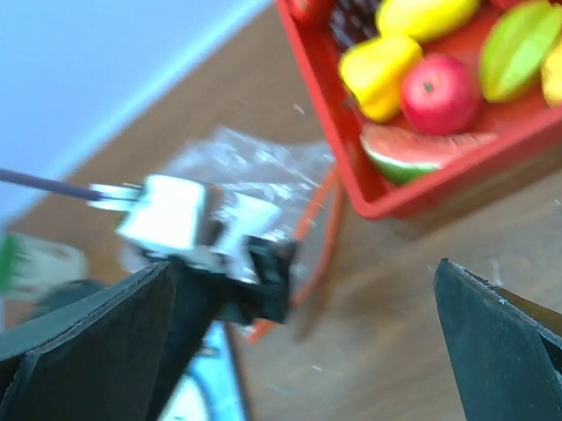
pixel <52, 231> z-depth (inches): 34.7
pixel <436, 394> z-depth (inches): 16.1
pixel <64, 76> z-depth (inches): 30.2
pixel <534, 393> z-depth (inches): 3.2
